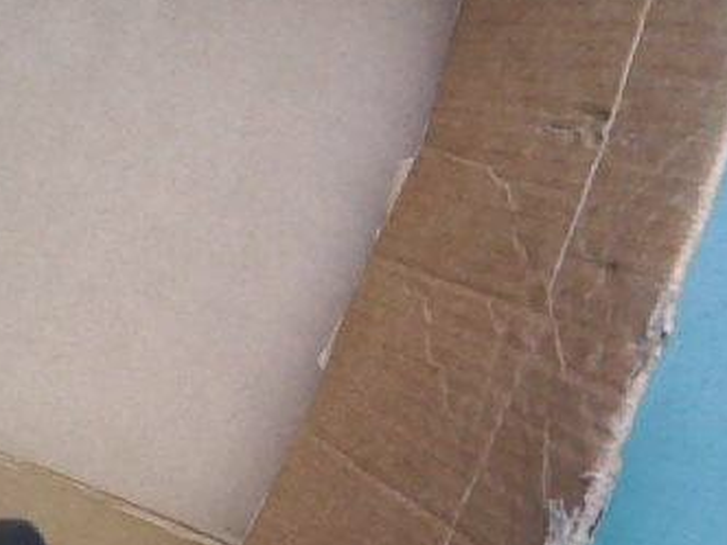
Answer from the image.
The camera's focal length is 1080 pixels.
**Question:** depth of point x=71, y=388
In centimeters, please.
**Answer:** 31 cm

**Question:** What's the range from the camera to point x=717, y=401, in centimeters?
**Answer:** 29 cm

**Question:** what is distance of point x=141, y=18 to the camera
In centimeters, please.
**Answer:** 31 cm

